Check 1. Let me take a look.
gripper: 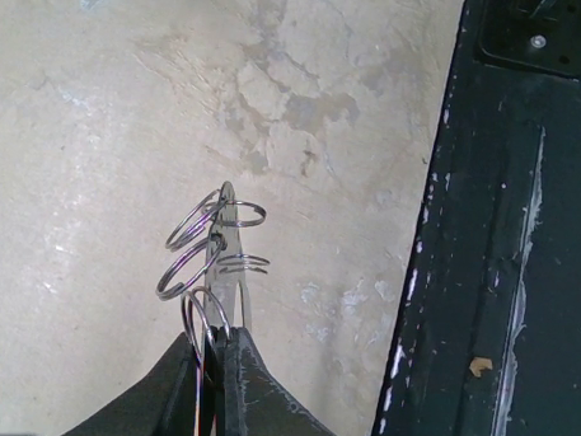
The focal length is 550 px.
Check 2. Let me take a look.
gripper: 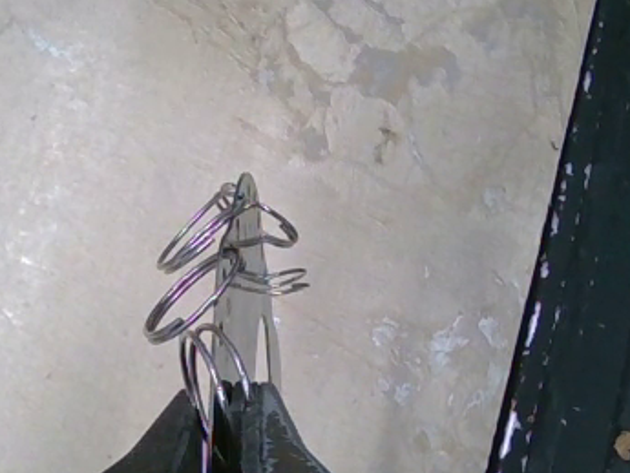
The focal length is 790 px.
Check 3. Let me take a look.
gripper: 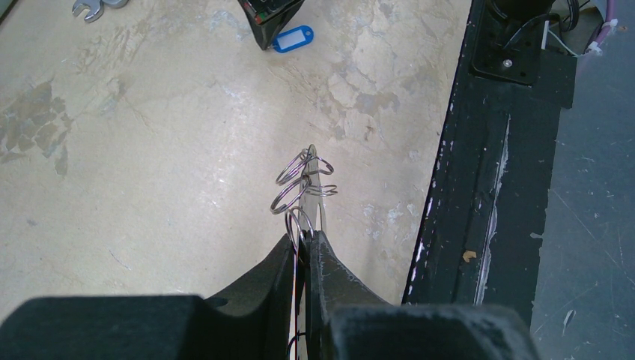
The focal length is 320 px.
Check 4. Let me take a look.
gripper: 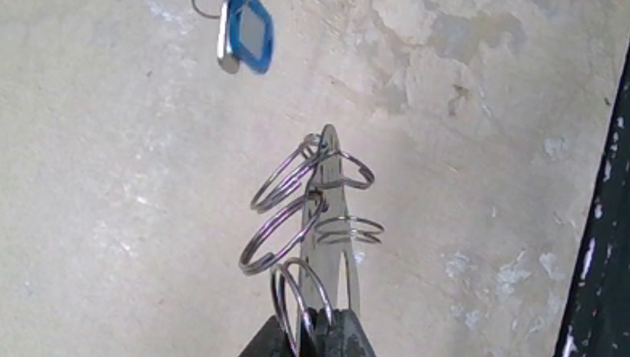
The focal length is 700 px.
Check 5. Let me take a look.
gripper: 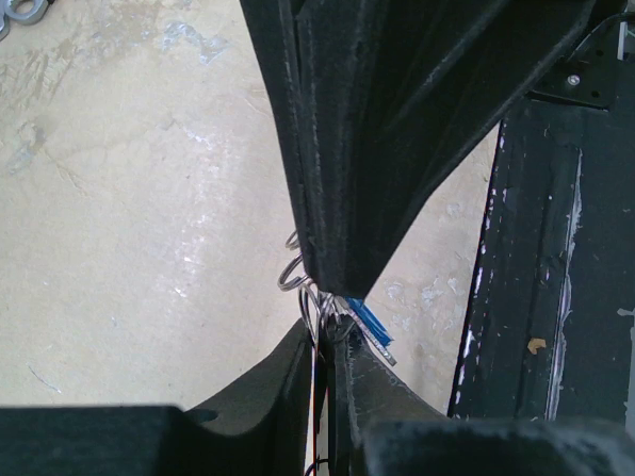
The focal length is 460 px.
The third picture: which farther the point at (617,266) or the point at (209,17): point at (209,17)
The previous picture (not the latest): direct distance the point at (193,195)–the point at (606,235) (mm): 195
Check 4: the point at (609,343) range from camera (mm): 300
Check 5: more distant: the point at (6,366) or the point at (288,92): point at (6,366)
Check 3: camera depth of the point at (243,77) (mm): 360
